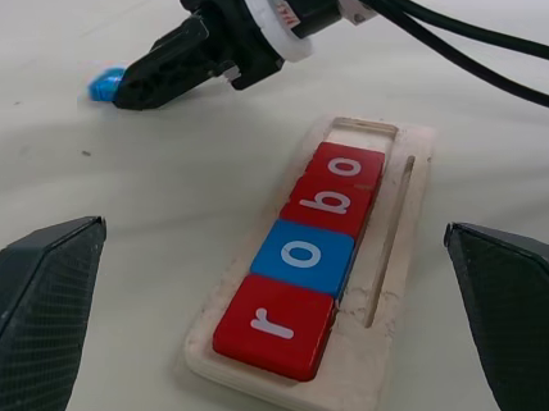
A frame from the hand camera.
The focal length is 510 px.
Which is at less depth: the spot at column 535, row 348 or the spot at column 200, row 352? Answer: Between the spot at column 535, row 348 and the spot at column 200, row 352, the one more in the foreground is the spot at column 535, row 348.
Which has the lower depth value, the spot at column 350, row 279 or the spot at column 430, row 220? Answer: Looking at the spot at column 350, row 279 and the spot at column 430, row 220, the camera sits closer to the spot at column 350, row 279.
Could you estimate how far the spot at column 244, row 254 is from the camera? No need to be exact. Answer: From the viewpoint of this photo, the spot at column 244, row 254 is 20 centimetres away.
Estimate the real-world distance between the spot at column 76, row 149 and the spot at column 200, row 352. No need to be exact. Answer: The distance separating the spot at column 76, row 149 and the spot at column 200, row 352 is roughly 16 centimetres.
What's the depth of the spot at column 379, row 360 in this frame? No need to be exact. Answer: The spot at column 379, row 360 lies at roughly 16 centimetres from the camera.
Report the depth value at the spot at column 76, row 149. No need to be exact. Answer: The spot at column 76, row 149 is at a depth of 27 centimetres.
